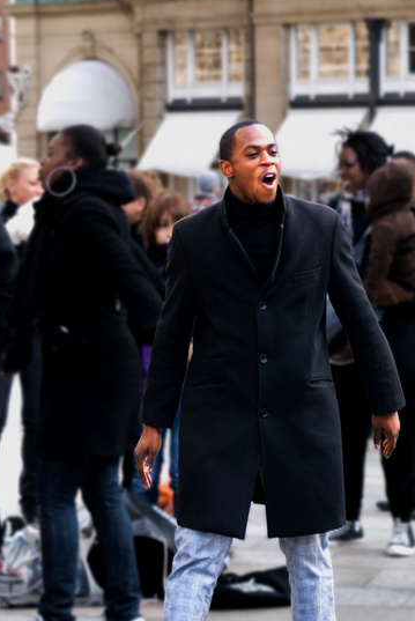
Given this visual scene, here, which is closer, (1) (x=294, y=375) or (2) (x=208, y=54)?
(1) (x=294, y=375)

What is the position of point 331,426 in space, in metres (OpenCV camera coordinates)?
(0.26, 0.24, 3.96)

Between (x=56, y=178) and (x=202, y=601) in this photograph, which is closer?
(x=202, y=601)

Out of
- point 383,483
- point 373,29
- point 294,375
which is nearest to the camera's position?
point 294,375

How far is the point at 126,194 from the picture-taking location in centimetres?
712

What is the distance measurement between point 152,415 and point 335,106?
3667cm

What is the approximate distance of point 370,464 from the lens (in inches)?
530

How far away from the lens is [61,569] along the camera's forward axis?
7.54 metres

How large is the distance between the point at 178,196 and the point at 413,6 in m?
30.3

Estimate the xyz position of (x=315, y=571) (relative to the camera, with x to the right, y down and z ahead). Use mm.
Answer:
(230, 557, 4033)

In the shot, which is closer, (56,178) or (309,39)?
(56,178)

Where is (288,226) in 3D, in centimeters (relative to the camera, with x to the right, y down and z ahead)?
(16, -17, 371)

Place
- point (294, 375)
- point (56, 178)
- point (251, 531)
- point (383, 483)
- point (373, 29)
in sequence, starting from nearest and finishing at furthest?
point (294, 375), point (56, 178), point (251, 531), point (383, 483), point (373, 29)

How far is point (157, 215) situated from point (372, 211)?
1.13 m

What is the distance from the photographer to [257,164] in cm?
330

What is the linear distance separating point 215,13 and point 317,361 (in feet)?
127

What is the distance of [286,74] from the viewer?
1622 inches

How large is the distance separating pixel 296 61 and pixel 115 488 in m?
34.4

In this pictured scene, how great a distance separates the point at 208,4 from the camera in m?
41.9

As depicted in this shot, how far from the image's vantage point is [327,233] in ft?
12.5

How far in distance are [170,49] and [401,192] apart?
34233 mm

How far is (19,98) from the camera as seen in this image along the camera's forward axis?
43.2 metres

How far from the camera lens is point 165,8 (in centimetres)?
4264
